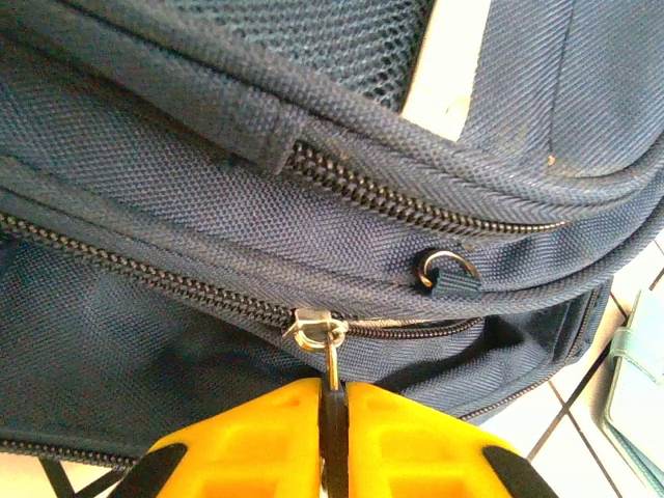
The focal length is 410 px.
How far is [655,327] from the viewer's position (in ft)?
0.91

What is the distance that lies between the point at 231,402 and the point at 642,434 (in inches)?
9.78

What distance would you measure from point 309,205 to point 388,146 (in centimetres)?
1.9

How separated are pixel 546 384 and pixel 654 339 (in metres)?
0.12

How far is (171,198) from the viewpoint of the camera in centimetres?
7.6

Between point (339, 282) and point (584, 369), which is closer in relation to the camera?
point (339, 282)

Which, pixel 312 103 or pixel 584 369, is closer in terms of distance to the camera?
pixel 312 103

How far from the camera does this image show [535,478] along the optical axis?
5.7 cm

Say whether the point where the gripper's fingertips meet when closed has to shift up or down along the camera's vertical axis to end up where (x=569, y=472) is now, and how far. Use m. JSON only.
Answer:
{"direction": "down", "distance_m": 0.074}

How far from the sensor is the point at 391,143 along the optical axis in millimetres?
70

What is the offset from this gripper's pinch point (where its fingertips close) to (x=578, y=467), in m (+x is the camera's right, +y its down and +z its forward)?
(0.122, 0.074, 0.109)

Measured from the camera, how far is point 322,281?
8.7 centimetres

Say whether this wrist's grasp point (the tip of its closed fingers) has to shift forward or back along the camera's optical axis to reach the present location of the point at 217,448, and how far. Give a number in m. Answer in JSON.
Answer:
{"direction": "back", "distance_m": 0.030}

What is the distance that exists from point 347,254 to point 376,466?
0.132 feet

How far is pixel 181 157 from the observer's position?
7.5cm

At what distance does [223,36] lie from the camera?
0.201ft

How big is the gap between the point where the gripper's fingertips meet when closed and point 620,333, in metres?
0.23

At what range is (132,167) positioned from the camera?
0.242 feet

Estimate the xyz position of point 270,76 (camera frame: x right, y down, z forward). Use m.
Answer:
(-0.009, -0.027, 0.063)

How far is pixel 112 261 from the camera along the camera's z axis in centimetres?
8.1

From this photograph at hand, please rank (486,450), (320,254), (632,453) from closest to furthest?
(486,450)
(320,254)
(632,453)

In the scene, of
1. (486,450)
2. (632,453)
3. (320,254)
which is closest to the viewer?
(486,450)

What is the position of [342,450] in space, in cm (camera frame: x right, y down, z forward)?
(0.2, 3.8, 7.9)

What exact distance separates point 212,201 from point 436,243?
47mm

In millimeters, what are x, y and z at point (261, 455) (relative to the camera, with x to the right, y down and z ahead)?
(-10, 31, 62)

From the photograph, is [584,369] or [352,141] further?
[584,369]

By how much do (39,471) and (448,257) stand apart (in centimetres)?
12.5
